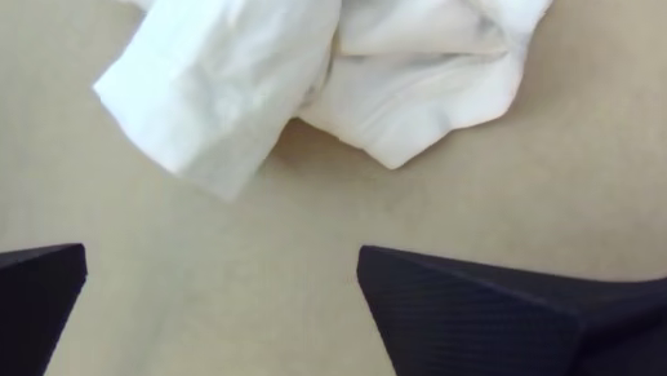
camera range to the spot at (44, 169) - 10.7 in
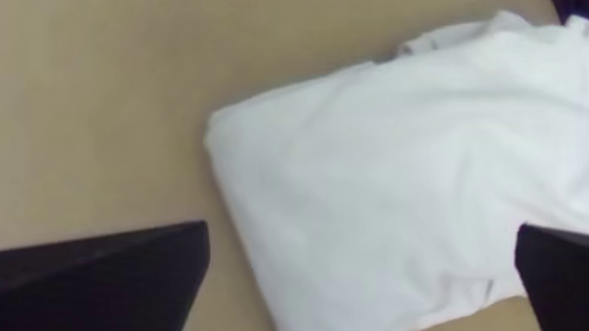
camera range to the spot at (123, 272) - 3.1 in
